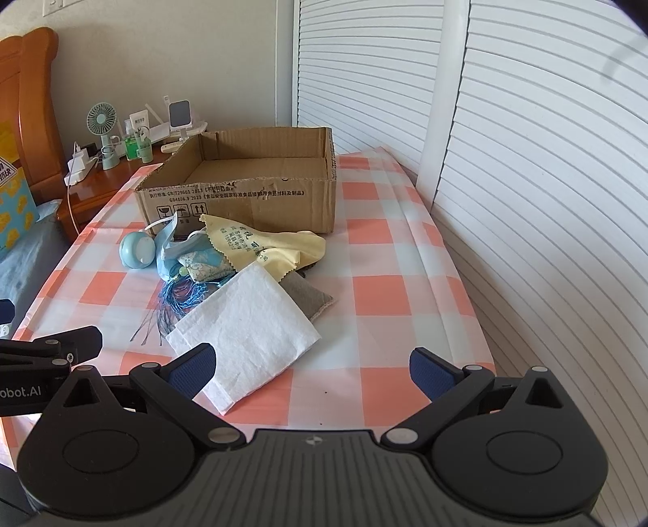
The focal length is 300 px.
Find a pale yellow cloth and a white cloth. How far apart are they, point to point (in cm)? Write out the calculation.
Pale yellow cloth: at (282, 253), depth ≈ 29.4 cm
White cloth: at (257, 332), depth ≈ 25.0 cm
Difference in the image plane ≈ 7.1 cm
Depth difference = 29.4 − 25.0 = 4.4 cm
Total distance = √(difference in the image plane² + depth difference²) = √(7.1² + 4.4²) = 8.4 cm
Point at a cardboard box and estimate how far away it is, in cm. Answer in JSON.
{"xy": [271, 180], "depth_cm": 31.6}
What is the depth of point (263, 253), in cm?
30.2
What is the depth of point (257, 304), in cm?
26.2
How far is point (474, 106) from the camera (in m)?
0.333
